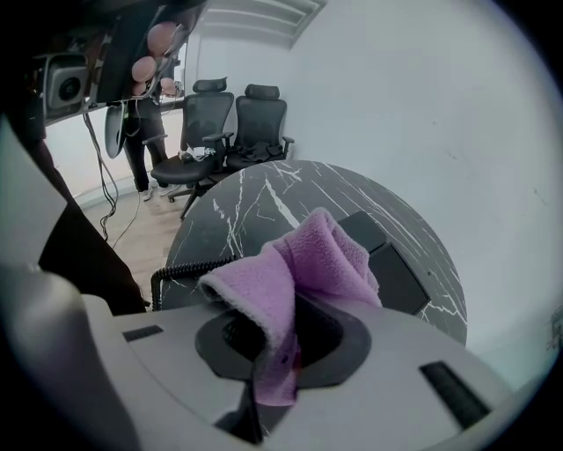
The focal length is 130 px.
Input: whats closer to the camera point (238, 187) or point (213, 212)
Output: point (213, 212)
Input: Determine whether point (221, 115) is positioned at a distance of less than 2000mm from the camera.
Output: yes
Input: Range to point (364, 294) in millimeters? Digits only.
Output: 77
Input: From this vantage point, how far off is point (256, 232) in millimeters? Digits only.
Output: 222
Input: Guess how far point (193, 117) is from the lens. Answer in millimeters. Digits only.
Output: 870
